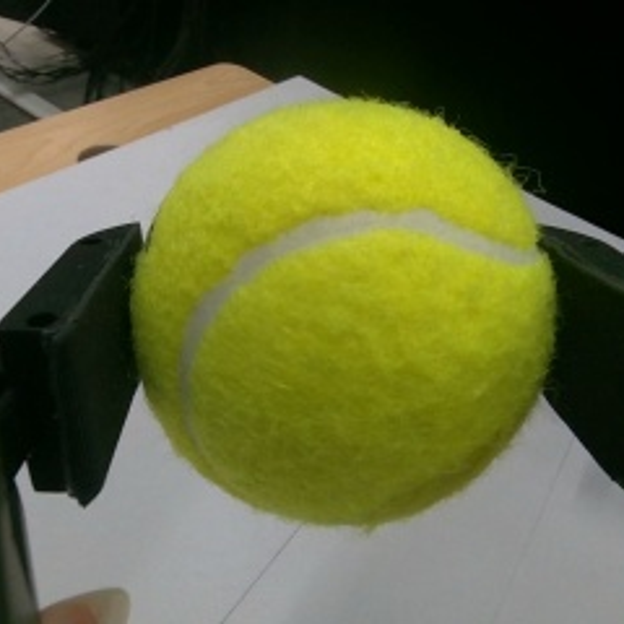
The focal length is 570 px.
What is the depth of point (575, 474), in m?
0.321
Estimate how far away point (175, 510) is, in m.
0.259
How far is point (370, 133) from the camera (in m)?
0.083
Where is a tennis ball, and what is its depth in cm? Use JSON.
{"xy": [344, 284], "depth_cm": 7.4}
